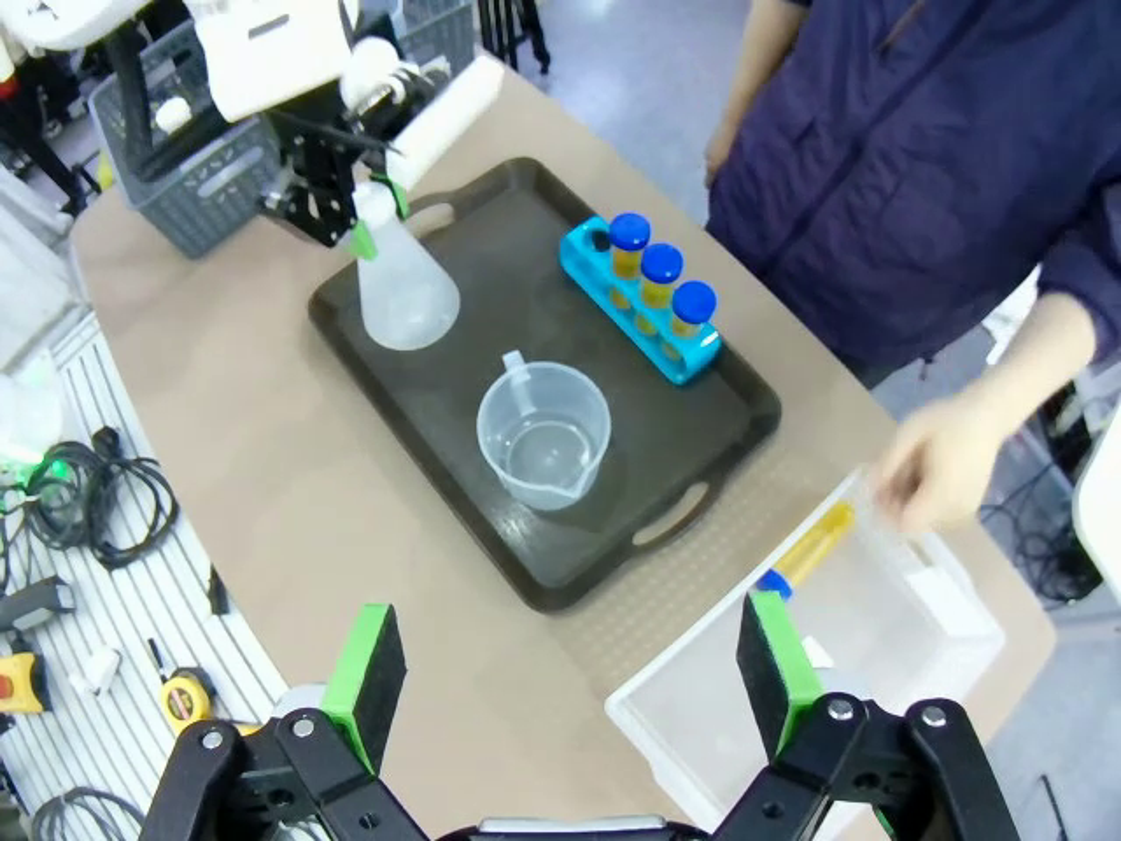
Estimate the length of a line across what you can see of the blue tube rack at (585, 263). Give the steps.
True size ≈ 17.3 cm
Opposite edges: (569, 232), (704, 367)
Size in pixels = √((704 − 569)² + (367 − 232)²) = 191 px
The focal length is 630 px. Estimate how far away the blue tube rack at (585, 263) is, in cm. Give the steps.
Distance from the camera = focal length × true size / size in pixels = 630 × 17.3 / 191 = 57.1 cm
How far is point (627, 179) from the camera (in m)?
0.656
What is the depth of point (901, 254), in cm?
53.3
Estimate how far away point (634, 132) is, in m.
1.824
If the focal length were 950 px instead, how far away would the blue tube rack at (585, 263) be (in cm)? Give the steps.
Distance from the camera = focal length × true size / size in pixels = 950 × 17.3 / 191 = 86.0 cm
